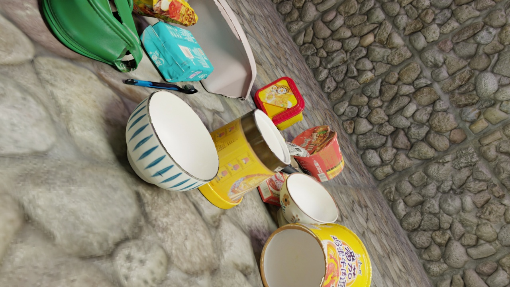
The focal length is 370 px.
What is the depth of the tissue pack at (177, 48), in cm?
62.4
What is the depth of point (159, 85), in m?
0.554
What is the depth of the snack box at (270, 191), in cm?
73.7
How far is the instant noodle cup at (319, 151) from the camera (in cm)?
101.4
